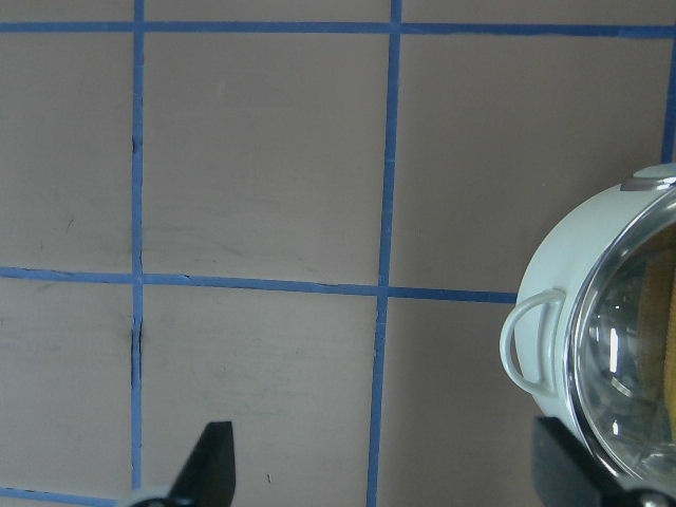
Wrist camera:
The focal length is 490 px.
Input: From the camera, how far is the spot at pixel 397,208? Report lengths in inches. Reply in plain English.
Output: The spot at pixel 397,208 is at a depth of 17.7 inches.
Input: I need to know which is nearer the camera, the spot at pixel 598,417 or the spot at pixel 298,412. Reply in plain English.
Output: From the camera's viewpoint, the closer of the spot at pixel 598,417 and the spot at pixel 298,412 is the spot at pixel 598,417.
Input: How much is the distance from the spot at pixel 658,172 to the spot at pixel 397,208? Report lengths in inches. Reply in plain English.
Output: The segment joining the spot at pixel 658,172 and the spot at pixel 397,208 has a length of 8.0 inches.
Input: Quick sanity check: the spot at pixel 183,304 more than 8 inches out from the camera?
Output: yep
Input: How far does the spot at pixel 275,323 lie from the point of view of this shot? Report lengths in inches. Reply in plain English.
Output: In camera coordinates, the spot at pixel 275,323 has a depth of 18.5 inches.
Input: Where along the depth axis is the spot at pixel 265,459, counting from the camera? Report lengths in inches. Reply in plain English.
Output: From where the picture was taken, the spot at pixel 265,459 is about 19.0 inches away.
